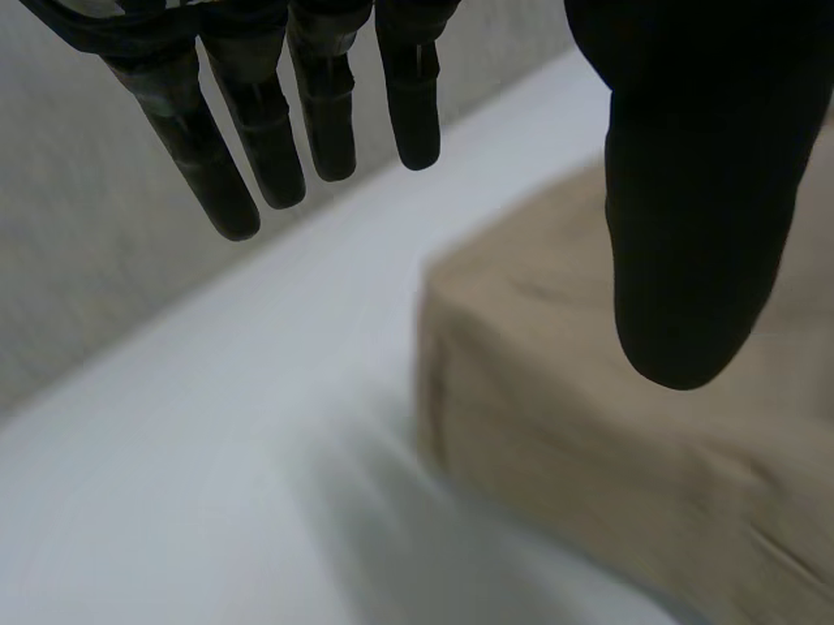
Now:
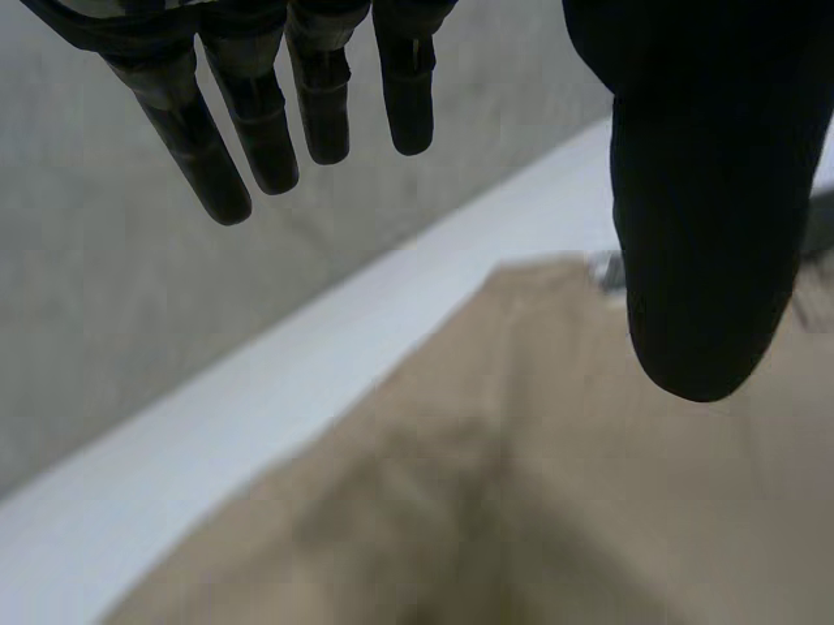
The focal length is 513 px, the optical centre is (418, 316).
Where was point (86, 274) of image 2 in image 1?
[53, 192]
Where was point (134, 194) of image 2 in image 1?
[99, 104]
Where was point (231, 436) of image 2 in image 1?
[222, 358]
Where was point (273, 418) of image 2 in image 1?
[265, 338]
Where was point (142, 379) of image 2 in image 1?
[123, 306]
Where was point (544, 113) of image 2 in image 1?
[537, 24]
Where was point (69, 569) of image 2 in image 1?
[64, 491]
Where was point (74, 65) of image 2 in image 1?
out of view
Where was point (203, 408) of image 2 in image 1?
[190, 332]
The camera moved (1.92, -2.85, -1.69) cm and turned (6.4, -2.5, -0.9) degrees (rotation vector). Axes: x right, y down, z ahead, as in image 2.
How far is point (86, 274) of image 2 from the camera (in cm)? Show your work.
In image 1: (53, 192)
Lens distortion: small
Without the rotation = (53, 192) rotated by (-6.4, 2.5, 0.9) degrees = (94, 249)
Shift in y = 249 - 274 = -25 px
Pixels from centre = 249 - 316 = -67 px
Depth = (focal length * move down - pixels from centre * move ahead) / shift = (513 * (-2.85) - (-67) * (-1.69)) / (-25) = (-1462.05 - 113.23) / (-25) = -1575.28 / (-25) = 63.0 cm
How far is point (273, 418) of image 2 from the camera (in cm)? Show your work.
In image 1: (265, 338)
Lens distortion: small
Without the rotation = (265, 338) rotated by (-6.4, 2.5, 0.9) degrees = (287, 393)
Shift in y = 393 - 418 = -25 px
Pixels from centre = 393 - 316 = 77 px
Depth = (focal length * move down - pixels from centre * move ahead) / shift = (513 * (-2.85) - 77 * (-1.69)) / (-25) = (-1462.05 - (-130.13)) / (-25) = -1331.92 / (-25) = 53.3 cm
